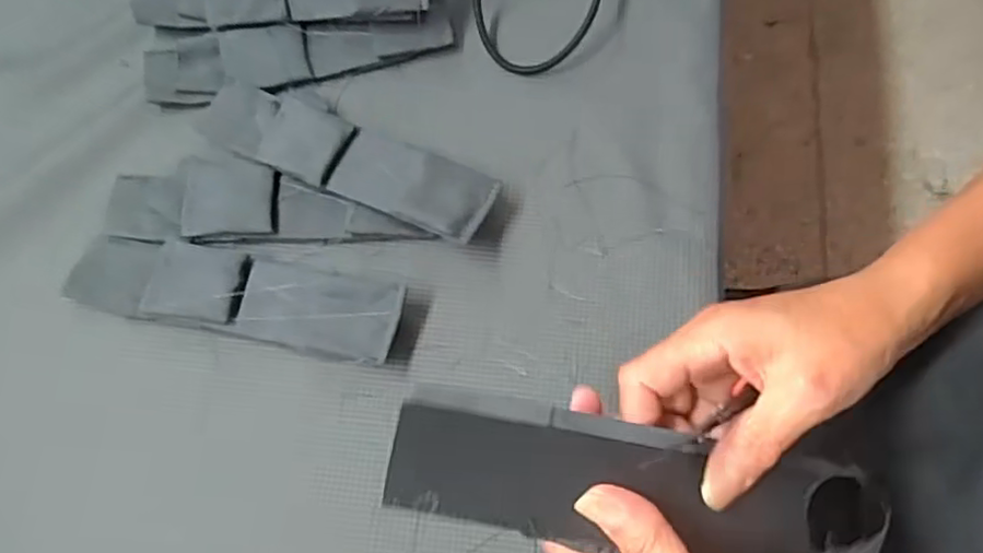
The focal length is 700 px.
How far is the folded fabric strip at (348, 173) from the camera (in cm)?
42.8
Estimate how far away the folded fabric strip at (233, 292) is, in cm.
40.3
